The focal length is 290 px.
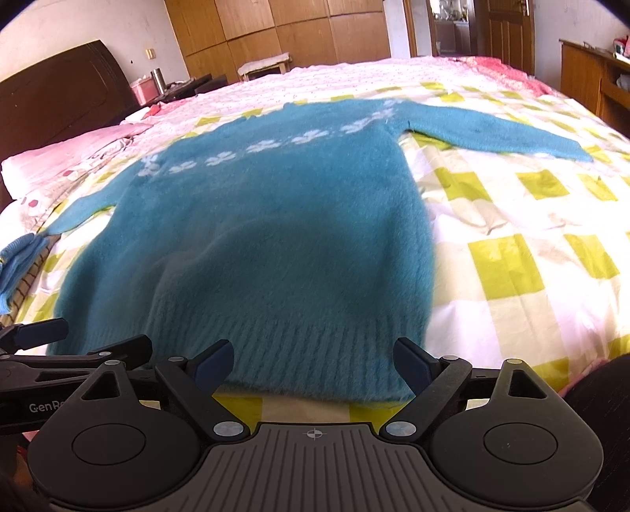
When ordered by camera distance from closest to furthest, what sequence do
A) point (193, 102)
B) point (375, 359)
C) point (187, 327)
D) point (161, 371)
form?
point (161, 371) → point (375, 359) → point (187, 327) → point (193, 102)

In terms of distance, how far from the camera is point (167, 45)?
1542 millimetres

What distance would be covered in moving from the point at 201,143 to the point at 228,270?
1.188ft

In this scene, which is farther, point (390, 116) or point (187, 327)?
point (390, 116)

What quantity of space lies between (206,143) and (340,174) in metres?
0.302

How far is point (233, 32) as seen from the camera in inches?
63.66

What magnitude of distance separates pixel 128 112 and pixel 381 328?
1732mm

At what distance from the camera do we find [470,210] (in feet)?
0.754

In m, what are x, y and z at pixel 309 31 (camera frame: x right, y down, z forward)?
(-0.054, -1.762, 1.615)

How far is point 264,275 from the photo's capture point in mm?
217

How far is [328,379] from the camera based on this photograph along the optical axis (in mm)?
158

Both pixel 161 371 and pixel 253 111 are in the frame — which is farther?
pixel 253 111

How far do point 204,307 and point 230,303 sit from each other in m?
0.020

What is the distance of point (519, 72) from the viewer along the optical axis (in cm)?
69.1

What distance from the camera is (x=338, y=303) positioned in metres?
0.190

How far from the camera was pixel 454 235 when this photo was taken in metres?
0.213

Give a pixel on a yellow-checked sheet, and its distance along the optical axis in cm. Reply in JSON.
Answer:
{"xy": [512, 236], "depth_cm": 20.6}

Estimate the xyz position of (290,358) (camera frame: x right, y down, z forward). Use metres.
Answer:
(-0.015, 0.051, 0.171)
